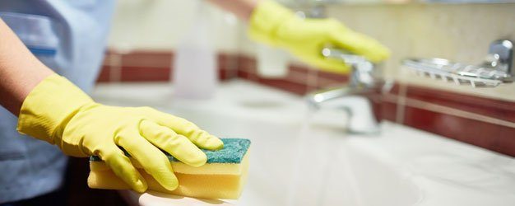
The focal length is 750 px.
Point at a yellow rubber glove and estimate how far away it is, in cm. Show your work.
Location: (111, 132)
Edge pixels: (22, 105), (205, 160)
Size in the image = sqrt((205 - 22)^2 + (160 - 105)^2) = 191 px
True size: about 20.2 cm
Depth = focal length * true size / size in the image = 750 * 20.2 / 191 = 79.3 cm
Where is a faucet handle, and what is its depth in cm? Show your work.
Location: (357, 65)
Edge pixels: (326, 47), (376, 82)
Size in the image = sqrt((376 - 326)^2 + (82 - 47)^2) = 61 px
True size: about 9.0 cm
Depth = focal length * true size / size in the image = 750 * 9.0 / 61 = 110.7 cm
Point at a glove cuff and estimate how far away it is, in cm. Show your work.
Location: (50, 108)
Edge pixels: (20, 133), (74, 85)
Size in the image = sqrt((74 - 20)^2 + (133 - 85)^2) = 72 px
True size: about 7.9 cm
Depth = focal length * true size / size in the image = 750 * 7.9 / 72 = 82.3 cm
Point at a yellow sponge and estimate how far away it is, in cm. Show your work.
Location: (188, 176)
Edge pixels: (88, 181), (248, 170)
Size in the image = sqrt((248 - 88)^2 + (181 - 170)^2) = 160 px
True size: about 16.3 cm
Depth = focal length * true size / size in the image = 750 * 16.3 / 160 = 76.4 cm
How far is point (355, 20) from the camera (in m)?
1.28
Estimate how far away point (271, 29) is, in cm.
121.0
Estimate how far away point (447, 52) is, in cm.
106.7
